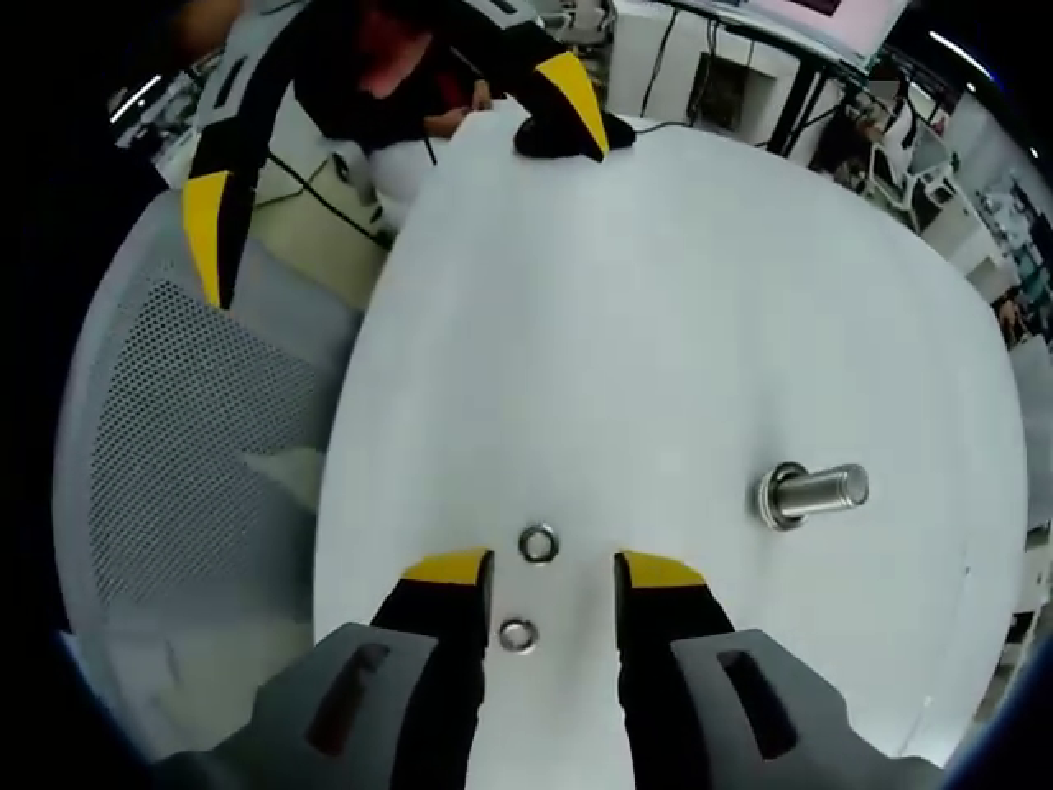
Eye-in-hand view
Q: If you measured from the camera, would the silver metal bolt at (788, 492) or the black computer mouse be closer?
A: the silver metal bolt
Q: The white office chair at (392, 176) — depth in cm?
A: 62 cm
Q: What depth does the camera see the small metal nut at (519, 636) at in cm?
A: 14 cm
